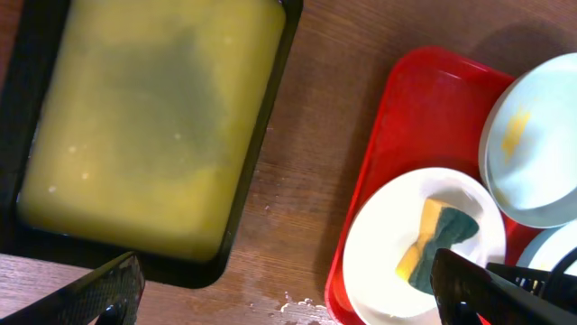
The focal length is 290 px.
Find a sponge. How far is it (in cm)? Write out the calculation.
Location: (449, 227)
Opposite edges: (415, 288), (455, 209)
Size in pixels = √((455 - 415)² + (288 - 209)²) = 89 px
Actual size ≈ 9.0 cm
Depth = focal length · actual size / size in pixels = 290 · 9.0 / 89 = 29.3 cm
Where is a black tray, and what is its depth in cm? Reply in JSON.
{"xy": [27, 243], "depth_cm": 23.1}
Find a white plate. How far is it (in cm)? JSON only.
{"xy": [388, 301], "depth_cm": 31.6}
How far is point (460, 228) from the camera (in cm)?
29.6
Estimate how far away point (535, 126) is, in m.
0.323
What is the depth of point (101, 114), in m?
0.249
